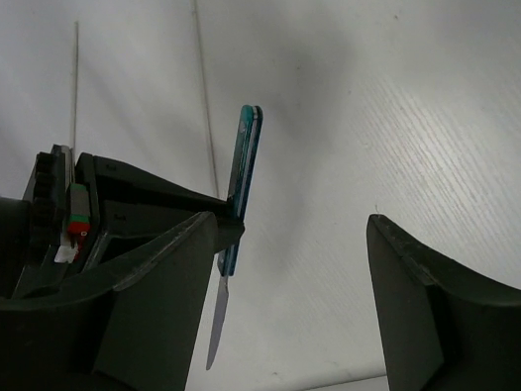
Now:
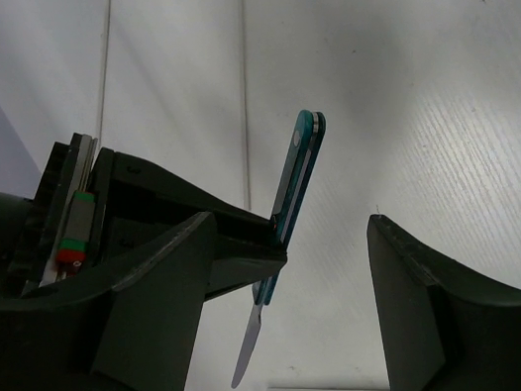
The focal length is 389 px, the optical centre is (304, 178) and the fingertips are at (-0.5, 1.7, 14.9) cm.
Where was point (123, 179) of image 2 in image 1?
[105, 174]
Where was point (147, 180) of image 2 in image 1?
[123, 174]
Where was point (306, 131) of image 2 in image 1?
[248, 120]
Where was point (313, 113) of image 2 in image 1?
[253, 107]
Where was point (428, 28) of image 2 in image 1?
[357, 44]
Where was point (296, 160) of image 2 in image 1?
[243, 143]
